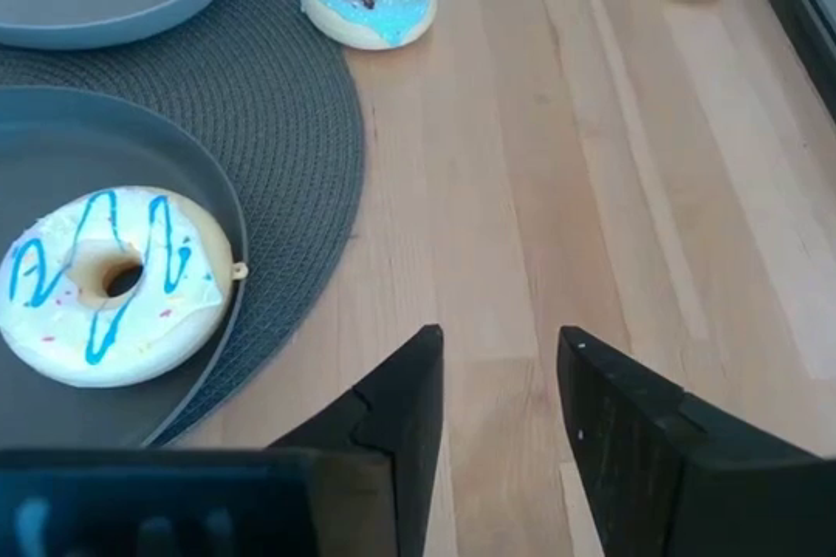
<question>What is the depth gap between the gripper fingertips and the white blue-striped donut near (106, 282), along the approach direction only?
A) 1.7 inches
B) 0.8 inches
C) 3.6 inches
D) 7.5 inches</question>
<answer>C</answer>
